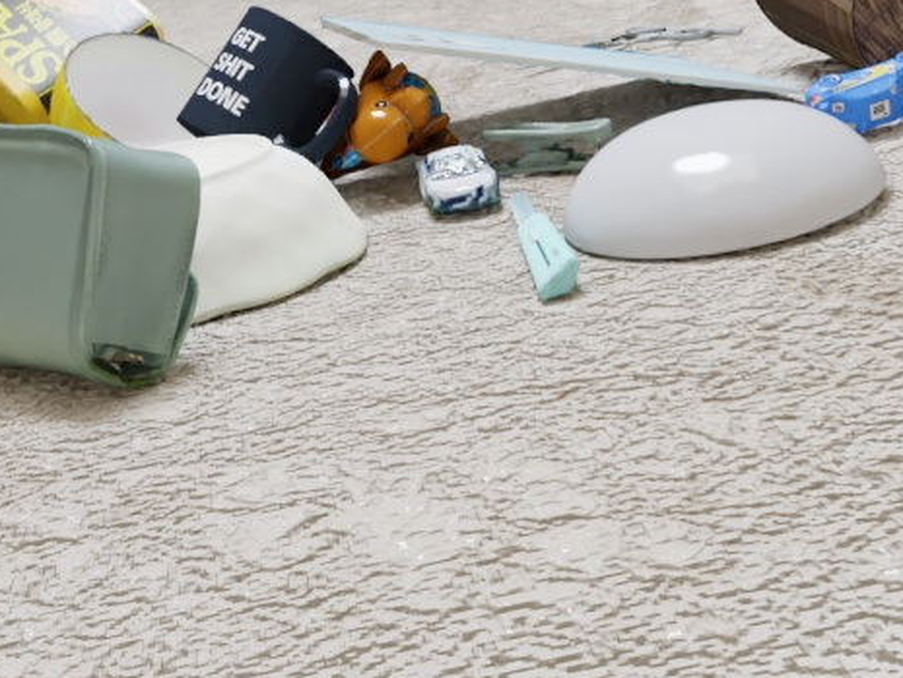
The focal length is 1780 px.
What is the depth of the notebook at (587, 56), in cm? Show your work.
Edges: (323, 25), (805, 86)
Actual span across the view ≈ 29.2 cm
Span in pixels = √((805 − 323)² + (86 − 25)²) = 486 px
Distance from the camera = focal length × actual span / span in pixels = 1780 × 29.2 / 486 = 106.9 cm
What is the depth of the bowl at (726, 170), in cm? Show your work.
Edges: (564, 209), (882, 166)
Actual span across the view ≈ 14.9 cm
Span in pixels = √((882 − 564)² + (209 − 166)²) = 321 px
Distance from the camera = focal length × actual span / span in pixels = 1780 × 14.9 / 321 = 82.6 cm
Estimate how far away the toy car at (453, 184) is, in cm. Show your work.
Edges: (417, 179), (498, 179)
Actual span across the view ≈ 4.3 cm
Span in pixels = 498 − 417 = 81 px
Distance from the camera = focal length × actual span / span in pixels = 1780 × 4.3 / 81 = 94.5 cm
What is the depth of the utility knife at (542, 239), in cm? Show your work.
Edges: (521, 190), (559, 298)
Actual span across the view ≈ 5.3 cm
Span in pixels = √((559 − 521)² + (298 − 190)²) = 114 px
Distance from the camera = focal length × actual span / span in pixels = 1780 × 5.3 / 114 = 82.8 cm
